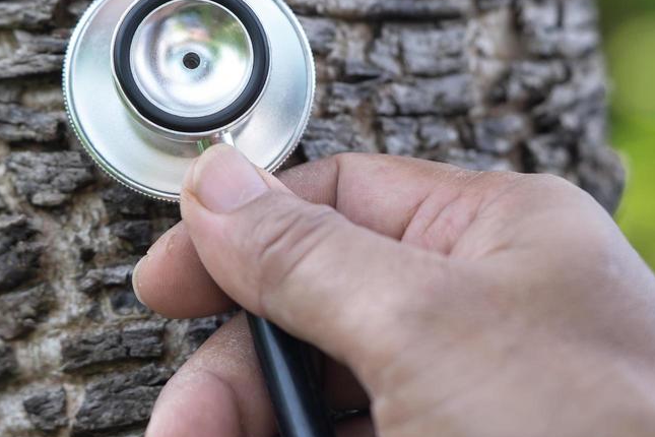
How much distance separates the camera from the stethoscope chest piece, in meters? Answer: 0.357 meters
Say whether the spot at pixel (x=436, y=415) sits closer to the lens than the spot at pixel (x=65, y=324) does. (yes/no) Answer: yes
0.7 meters: is the black rubber ring on stethoscope farther than that from the camera? (yes/no) Answer: no
what depth is the spot at pixel (x=623, y=291) at
In meters, please. Answer: 0.326 meters
